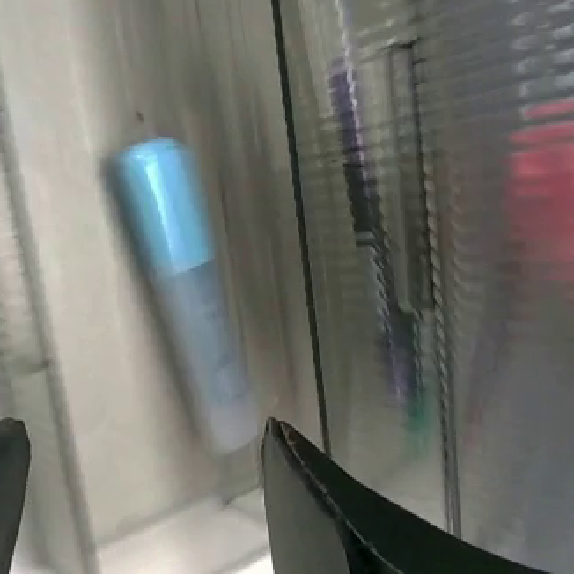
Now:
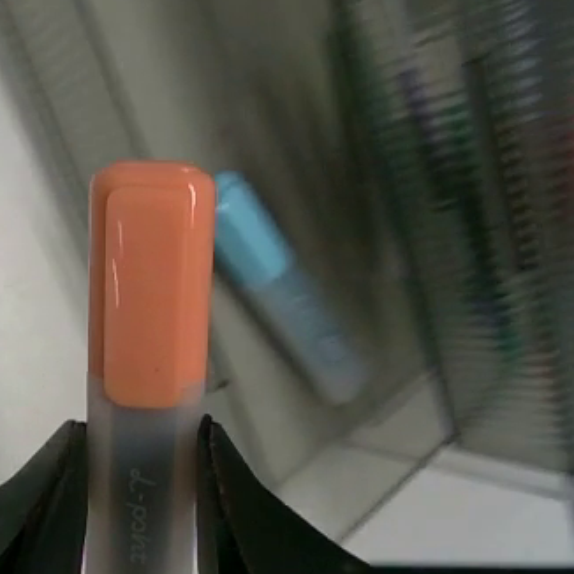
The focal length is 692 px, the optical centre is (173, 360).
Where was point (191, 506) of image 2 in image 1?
moved
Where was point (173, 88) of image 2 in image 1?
[96, 54]
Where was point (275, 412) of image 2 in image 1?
[149, 443]
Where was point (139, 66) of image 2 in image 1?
[61, 19]
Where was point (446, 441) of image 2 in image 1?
hidden
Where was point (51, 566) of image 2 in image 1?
on the gripper
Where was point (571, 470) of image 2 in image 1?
out of view
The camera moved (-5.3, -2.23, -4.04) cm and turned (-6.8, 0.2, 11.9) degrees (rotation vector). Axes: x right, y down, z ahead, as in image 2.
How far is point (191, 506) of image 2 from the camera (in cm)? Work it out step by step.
Same point in image 1: it moved, so can't triangulate
Depth ≈ 13.8 cm
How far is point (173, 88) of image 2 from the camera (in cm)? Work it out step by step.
Same point in image 1: (96, 54)
Lens distortion: small
With the camera's turn undone = (96, 54) rotated by (6.8, -0.2, -11.9) degrees = (15, -25)
Shift in x = 15 - 173 = -158 px
Pixels from centre = 15 - 173 = -158 px
Depth = (focal length * move right - pixels from centre * move ahead) / shift = (692 * (-5.3) - (-158) * (-4.04)) / (-158) = (-3667.6 - 638.32) / (-158) = -4305.92 / (-158) = 27.3 cm
